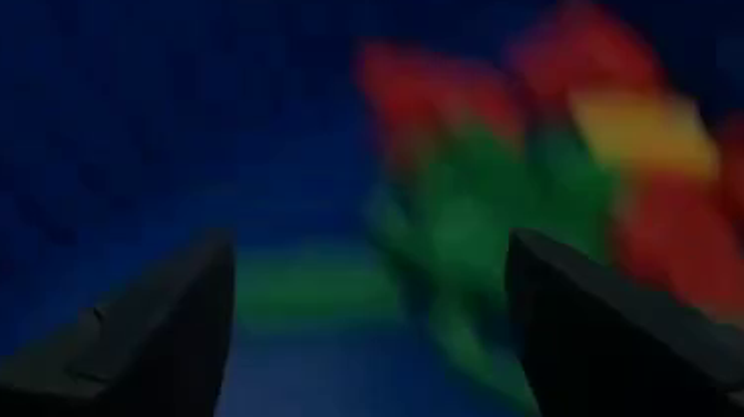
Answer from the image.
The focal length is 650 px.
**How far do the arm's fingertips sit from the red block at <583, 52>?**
298 millimetres

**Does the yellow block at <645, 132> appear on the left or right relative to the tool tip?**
Right

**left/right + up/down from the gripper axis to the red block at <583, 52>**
Right: 142 millimetres and down: 25 millimetres

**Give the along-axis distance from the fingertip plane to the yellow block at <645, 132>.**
213 millimetres

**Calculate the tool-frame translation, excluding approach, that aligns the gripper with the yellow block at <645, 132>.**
Right: 160 millimetres and down: 55 millimetres

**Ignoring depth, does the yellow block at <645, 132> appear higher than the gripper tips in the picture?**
Yes

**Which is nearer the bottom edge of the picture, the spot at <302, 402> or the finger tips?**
The spot at <302, 402>

